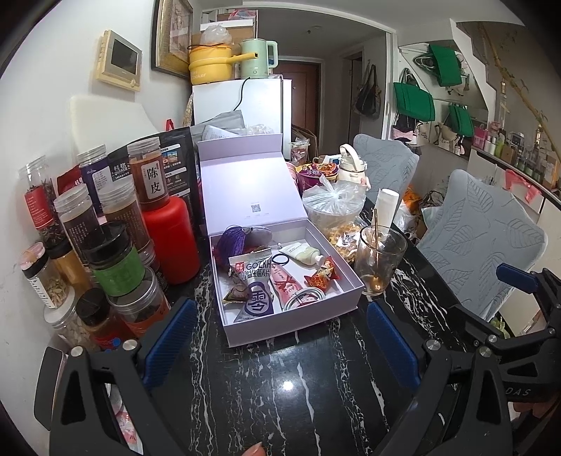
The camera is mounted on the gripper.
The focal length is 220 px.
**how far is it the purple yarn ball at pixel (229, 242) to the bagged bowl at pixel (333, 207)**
approx. 0.23 metres

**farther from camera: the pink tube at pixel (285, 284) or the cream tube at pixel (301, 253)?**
the cream tube

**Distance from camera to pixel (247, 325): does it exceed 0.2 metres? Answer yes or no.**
yes

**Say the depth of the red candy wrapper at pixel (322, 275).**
approx. 0.37 metres

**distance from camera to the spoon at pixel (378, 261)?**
approx. 0.31 metres

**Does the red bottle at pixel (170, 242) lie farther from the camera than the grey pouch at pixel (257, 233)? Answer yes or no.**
no

